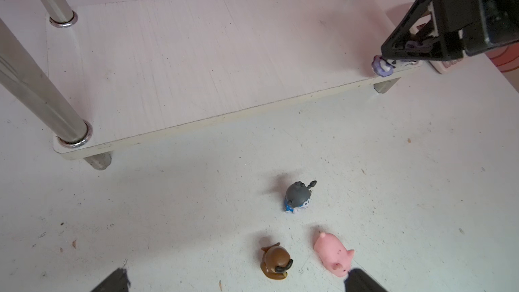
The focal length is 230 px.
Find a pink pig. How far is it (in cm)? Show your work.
Pixel: (333, 253)
Edge pixels: (324, 265), (341, 243)
Apparent size = √((341 - 324)² + (265 - 243)²) = 28 px
Physical size ≈ 3.1 cm
Distance from the camera = focal length · physical size / apparent size = 230 · 3.1 / 28 = 25.5 cm
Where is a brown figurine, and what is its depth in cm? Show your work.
Pixel: (276, 263)
Edge pixels: (260, 267), (290, 257)
Apparent size = √((290 - 260)² + (267 - 257)²) = 32 px
Physical size ≈ 3.4 cm
Distance from the camera = focal length · physical size / apparent size = 230 · 3.4 / 32 = 24.4 cm
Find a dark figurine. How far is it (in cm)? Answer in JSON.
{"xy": [299, 193], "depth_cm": 26.0}
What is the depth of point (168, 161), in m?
0.297
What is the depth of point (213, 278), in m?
0.251
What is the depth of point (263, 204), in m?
0.291
